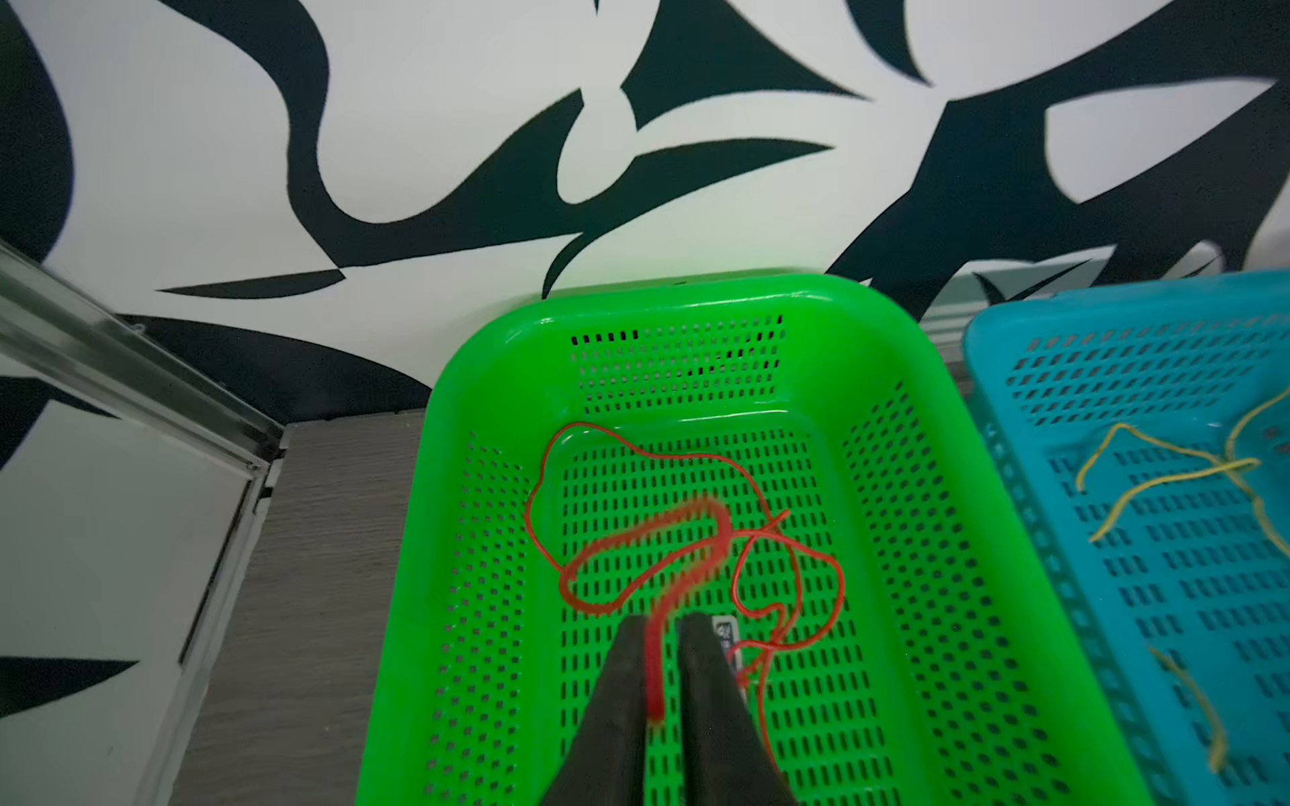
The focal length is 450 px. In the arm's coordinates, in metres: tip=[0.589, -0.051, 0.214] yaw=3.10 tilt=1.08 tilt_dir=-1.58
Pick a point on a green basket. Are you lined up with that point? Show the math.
Green basket: at (942, 703)
Where the gripper would land, going straight down: (674, 693)
Offset right in the image ≈ 0.127 m
Offset up in the image ≈ -0.005 m
Image right, in the arm's axes = (cos(yaw), sin(yaw)) = (cos(3.10), sin(3.10)) = (-0.999, 0.042)
Image up, in the arm's axes = (-sin(yaw), cos(yaw)) = (-0.042, -0.999)
Move = offset right * image right + offset up * image up = 0.127 * (-0.999, 0.042) + (-0.005) * (-0.042, -0.999) = (-0.127, 0.010) m
New position = tip + move = (0.589, -0.051) + (-0.127, 0.010) = (0.462, -0.041) m
Length of the move = sqrt((-0.127)^2 + 0.010^2) = 0.127 m
Lined up (within 0.02 m)? 0.127 >= 0.02, so no
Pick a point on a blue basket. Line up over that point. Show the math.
Blue basket: at (1162, 356)
Where the gripper would land, going straight down: (674, 693)
Offset right in the image ≈ 0.288 m
Offset up in the image ≈ 0.151 m
Image right, in the arm's axes = (cos(yaw), sin(yaw)) = (cos(3.10), sin(3.10)) = (-0.999, 0.042)
Image up, in the arm's axes = (-sin(yaw), cos(yaw)) = (-0.042, -0.999)
Move = offset right * image right + offset up * image up = 0.288 * (-0.999, 0.042) + 0.151 * (-0.042, -0.999) = (-0.294, -0.139) m
New position = tip + move = (0.589, -0.051) + (-0.294, -0.139) = (0.295, -0.190) m
Length of the move = sqrt((-0.294)^2 + (-0.139)^2) = 0.325 m
Lined up already (within 0.02 m)? 0.325 >= 0.02, so no
